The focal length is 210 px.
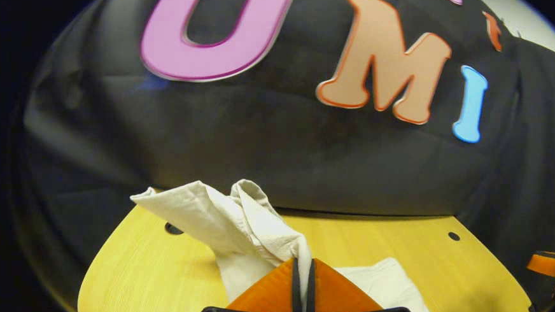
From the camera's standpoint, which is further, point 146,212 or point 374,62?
point 146,212

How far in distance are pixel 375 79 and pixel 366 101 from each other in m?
0.053

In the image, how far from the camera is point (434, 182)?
1.447ft

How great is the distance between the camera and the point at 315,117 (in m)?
0.365

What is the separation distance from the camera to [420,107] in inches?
13.79

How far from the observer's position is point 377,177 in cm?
43.3

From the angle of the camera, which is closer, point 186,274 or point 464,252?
point 186,274

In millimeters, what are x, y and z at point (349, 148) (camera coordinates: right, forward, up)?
(147, 397, 19)

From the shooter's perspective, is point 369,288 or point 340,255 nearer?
point 369,288

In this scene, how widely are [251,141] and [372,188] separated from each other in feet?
1.010

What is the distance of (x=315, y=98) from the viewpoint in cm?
34.6

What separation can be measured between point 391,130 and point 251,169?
30.8 cm

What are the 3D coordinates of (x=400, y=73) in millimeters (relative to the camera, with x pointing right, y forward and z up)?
(232, 317, 193)

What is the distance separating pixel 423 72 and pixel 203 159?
1.655 feet

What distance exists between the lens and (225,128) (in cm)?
37.0

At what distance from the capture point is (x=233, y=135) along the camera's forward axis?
0.377 meters

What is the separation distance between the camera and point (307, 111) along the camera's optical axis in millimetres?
358

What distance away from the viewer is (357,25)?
0.910ft

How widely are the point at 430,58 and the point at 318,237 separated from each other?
527 millimetres

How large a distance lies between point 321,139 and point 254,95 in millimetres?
157

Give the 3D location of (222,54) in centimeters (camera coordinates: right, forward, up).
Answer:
(-9.9, 29.9, 19.6)
